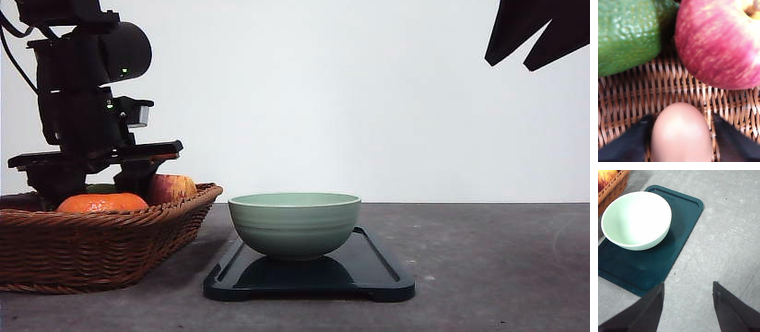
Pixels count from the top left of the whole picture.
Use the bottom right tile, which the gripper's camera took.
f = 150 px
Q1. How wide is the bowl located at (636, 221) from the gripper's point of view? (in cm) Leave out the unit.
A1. 12.8

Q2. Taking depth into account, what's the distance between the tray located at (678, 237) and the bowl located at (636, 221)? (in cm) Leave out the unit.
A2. 10.0

